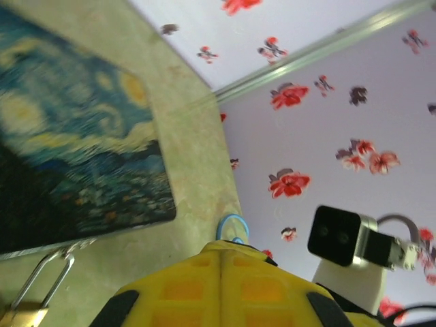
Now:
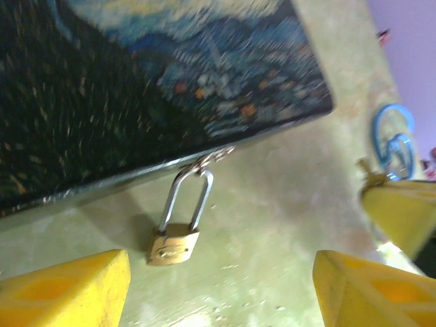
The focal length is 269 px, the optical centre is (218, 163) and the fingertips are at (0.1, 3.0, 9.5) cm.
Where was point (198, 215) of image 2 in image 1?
[51, 294]
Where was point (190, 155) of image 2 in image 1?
[61, 243]
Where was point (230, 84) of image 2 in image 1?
[102, 196]
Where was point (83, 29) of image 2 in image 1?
[6, 155]
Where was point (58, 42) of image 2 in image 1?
out of view
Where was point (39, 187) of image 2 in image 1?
out of view
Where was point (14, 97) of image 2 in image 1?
out of view
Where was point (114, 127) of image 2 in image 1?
[12, 219]
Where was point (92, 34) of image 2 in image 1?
[12, 158]
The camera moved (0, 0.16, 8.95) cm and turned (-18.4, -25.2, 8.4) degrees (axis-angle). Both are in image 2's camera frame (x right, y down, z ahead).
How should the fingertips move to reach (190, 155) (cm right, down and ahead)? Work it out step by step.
Match in image 1: (61, 243)
Lens distortion: small, but the shift is too small to rely on once the turn is undone
Depth ≈ 11.6 cm
Right of the camera = (x - centre x) * depth / focal length = (190 - 218) * 11.6 / 269 = -1.2 cm
Down from the camera = (y - centre y) * depth / focal length = (155 - 163) * 11.6 / 269 = -0.3 cm
Offset = (right, down, depth) - fingertips = (-1.2, -0.3, 11.6) - (0.1, 3.0, 9.5) = (-1.3, -3.3, 2.1) cm
Is that point where the fingertips would close? no
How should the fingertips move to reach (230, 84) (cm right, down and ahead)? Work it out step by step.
Match in image 1: (102, 196)
Lens distortion: small
Corrected for the turn = (102, 196) rotated by (18.4, 25.2, -8.4) degrees = (226, 116)
Shift in y = 116 - 84 = 32 px
Pixels from centre = 116 - 163 = -47 px
Depth = (focal length * move down - pixels from centre * move ahead) / shift = (269 * 0.16 - (-47) * 8.95) / 32 = (43.04 - (-420.65)) / 32 = 463.69 / 32 = 14.5 cm
Right of the camera = (x - centre x) * depth / focal length = (230 - 218) * 14.5 / 269 = 0.6 cm
Down from the camera = (y - centre y) * depth / focal length = (84 - 163) * 14.5 / 269 = -4.3 cm
Offset = (right, down, depth) - fingertips = (0.6, -4.3, 14.5) - (0.1, 3.0, 9.5) = (0.5, -7.3, 5.0) cm
Is that point where the fingertips would close? no
